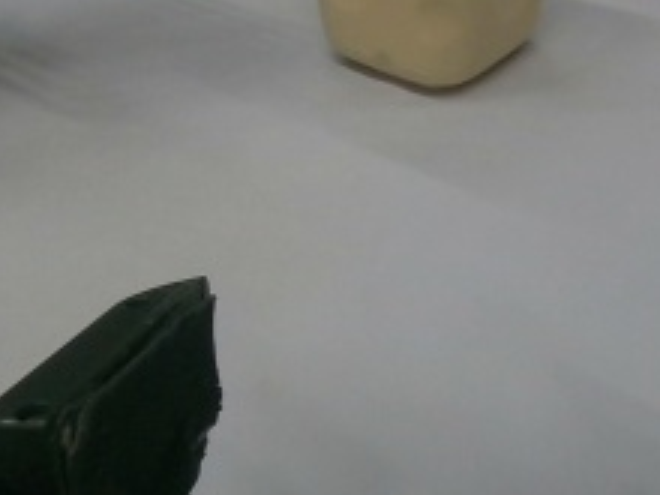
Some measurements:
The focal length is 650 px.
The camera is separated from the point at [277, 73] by 0.31 m.
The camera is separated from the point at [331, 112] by 0.28 m.
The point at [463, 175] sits 0.24 m from the camera.
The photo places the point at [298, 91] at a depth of 0.30 m.
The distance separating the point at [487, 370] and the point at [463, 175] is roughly 0.09 m.
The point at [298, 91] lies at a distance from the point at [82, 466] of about 0.25 m.
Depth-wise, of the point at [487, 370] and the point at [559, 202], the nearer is the point at [487, 370].
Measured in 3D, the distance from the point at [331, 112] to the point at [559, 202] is 0.11 m.
